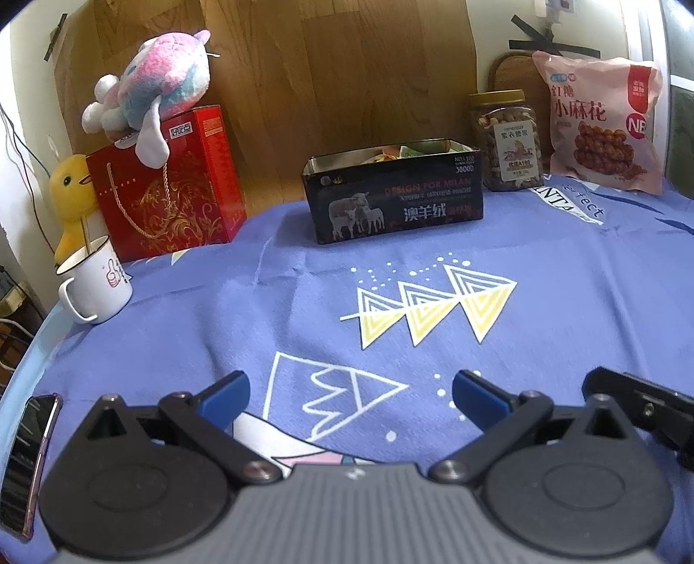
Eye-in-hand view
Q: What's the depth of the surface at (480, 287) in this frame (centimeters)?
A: About 25.1cm.
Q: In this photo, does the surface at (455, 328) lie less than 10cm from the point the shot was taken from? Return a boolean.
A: False
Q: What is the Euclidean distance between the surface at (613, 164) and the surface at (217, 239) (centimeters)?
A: approx 60.9cm
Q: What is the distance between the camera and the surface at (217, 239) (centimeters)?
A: Its depth is about 41.2cm.
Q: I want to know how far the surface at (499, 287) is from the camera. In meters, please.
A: Roughly 0.246m from the viewpoint.
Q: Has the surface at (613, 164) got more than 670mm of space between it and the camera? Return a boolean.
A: False
